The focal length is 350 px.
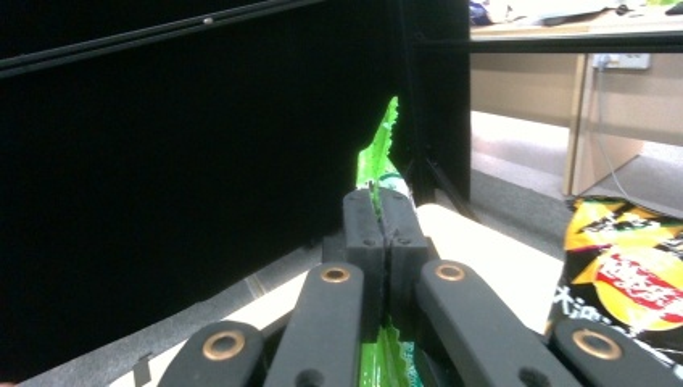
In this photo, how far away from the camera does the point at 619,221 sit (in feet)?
0.891

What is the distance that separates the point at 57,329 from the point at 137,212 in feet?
1.550

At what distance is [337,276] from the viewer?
0.072 metres

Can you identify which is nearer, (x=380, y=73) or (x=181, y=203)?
(x=181, y=203)

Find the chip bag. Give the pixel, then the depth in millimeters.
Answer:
[625, 273], 254 millimeters

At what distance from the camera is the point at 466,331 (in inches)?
2.14

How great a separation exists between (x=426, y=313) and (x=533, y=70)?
69.61 inches

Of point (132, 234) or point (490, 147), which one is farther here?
point (490, 147)

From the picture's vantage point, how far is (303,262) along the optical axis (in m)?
1.559

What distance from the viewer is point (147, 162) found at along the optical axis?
1.078 metres

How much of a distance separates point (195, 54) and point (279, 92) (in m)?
0.283

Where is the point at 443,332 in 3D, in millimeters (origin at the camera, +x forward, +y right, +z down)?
(60, 18, 24)

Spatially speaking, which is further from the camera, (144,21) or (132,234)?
(132,234)

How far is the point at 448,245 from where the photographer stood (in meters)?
0.561

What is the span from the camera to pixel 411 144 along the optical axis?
4.973ft

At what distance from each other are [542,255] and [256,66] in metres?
0.987

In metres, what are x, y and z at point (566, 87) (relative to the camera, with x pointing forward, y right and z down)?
(1.446, 0.937, -0.441)

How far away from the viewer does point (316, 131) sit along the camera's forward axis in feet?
4.329
